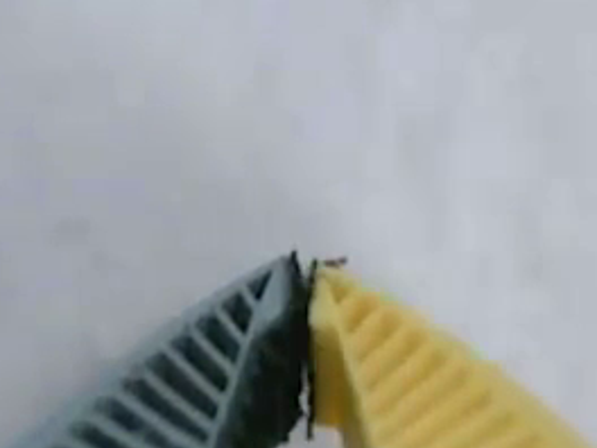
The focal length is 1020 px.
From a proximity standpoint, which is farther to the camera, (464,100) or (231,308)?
(464,100)

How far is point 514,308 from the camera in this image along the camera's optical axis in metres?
0.143

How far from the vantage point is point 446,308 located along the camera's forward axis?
0.145 metres

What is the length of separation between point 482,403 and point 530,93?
5.5cm

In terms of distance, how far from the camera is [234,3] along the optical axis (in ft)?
0.492

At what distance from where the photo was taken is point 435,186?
0.145m

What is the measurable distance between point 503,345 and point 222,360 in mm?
49

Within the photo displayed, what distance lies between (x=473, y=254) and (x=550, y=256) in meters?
0.011

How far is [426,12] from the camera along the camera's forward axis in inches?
5.72

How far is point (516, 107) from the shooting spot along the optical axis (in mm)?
143

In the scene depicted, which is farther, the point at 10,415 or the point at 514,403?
the point at 10,415

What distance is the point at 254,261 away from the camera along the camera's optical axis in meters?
0.149

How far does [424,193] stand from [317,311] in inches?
1.30

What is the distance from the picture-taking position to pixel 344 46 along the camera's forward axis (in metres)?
0.147

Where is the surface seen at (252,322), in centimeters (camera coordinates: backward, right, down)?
(-11.7, -0.5, 1.1)

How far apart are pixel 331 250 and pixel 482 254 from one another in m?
0.022

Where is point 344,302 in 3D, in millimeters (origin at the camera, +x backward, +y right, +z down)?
(-121, 5, 9)

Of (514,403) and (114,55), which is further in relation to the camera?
(114,55)

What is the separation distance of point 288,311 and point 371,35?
0.155 feet

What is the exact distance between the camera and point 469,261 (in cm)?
14.4

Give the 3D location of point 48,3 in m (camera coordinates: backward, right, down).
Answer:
(-0.154, -0.038, -0.033)
